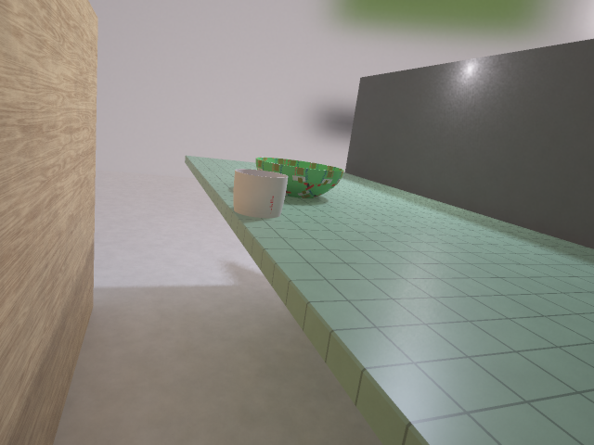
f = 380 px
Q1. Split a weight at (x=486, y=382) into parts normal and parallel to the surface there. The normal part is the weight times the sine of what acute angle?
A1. 90°

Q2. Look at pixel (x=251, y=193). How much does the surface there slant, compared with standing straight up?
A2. 3°

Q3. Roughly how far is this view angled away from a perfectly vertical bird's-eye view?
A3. 77°

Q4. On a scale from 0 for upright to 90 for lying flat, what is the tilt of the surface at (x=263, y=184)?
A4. 1°

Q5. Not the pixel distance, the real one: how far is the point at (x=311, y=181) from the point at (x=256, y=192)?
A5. 0.231 meters

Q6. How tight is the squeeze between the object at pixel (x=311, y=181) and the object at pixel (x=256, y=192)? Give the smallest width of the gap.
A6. 0.119 meters

